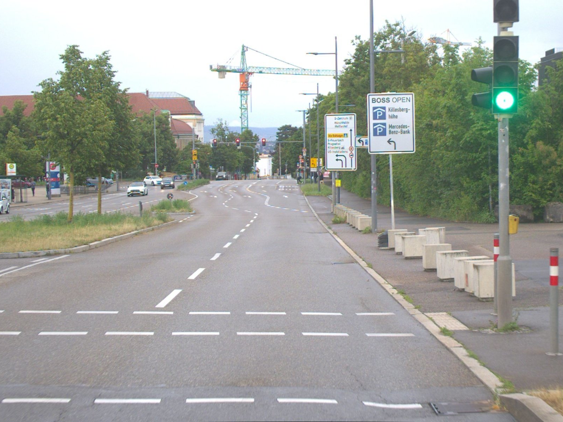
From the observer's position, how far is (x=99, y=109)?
43.6 metres

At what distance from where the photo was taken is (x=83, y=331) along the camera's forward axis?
43.2 ft

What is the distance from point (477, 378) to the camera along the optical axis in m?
10.1

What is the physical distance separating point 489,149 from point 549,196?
3.82 metres

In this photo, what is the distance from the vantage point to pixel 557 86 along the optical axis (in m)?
46.1

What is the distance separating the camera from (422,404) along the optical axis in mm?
9005

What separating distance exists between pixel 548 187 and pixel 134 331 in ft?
111

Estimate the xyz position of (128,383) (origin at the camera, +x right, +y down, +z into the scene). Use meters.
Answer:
(-1.23, 1.37, 9.67)

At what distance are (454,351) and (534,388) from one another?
2451 millimetres

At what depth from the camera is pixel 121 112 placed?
51.4 m

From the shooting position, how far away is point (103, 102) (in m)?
45.1

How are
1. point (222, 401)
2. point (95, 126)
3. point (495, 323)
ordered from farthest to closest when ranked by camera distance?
point (95, 126) > point (495, 323) > point (222, 401)

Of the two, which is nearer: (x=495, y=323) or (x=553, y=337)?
(x=553, y=337)

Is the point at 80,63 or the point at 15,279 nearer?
the point at 15,279

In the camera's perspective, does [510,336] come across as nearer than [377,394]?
No

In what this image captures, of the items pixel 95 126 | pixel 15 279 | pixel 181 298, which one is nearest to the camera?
pixel 181 298

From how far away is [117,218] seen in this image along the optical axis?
141 ft

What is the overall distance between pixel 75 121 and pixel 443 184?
1779cm

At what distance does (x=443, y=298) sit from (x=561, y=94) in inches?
1277

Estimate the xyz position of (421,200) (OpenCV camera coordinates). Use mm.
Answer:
(7072, -512, 60914)

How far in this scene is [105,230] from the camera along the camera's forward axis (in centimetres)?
3678

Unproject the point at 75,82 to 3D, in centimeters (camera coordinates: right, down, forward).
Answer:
(-764, -475, 4478)

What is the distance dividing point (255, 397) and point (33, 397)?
5.39 ft
